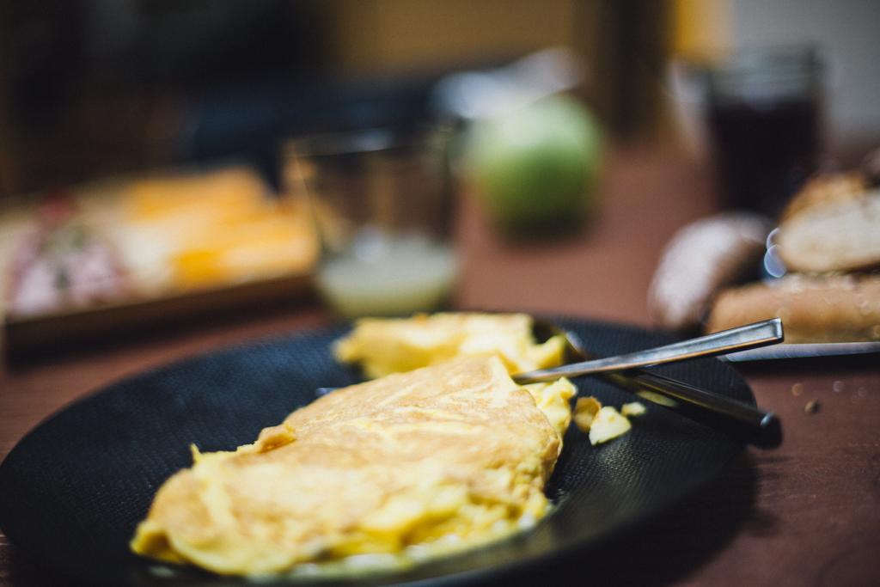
The glass of milk at (378, 218) vs the folded omelette at (370, 473): is the first one nearer the camera?
No
From the camera's point of view, is the green apple more than 40 centimeters away?
Yes
How far from the camera would you say the glass of dark drink at (766, 124) is? (in cm)
69
So how far is the green apple at (536, 163) from the glass of milk at (378, 218)? (in cm)
15
For this image, determine the depth of the bread roll at (704, 265). (in cm)
57
how far the surface at (278, 278) from the glass of dark drink at (766, 124)
(in cm)
28
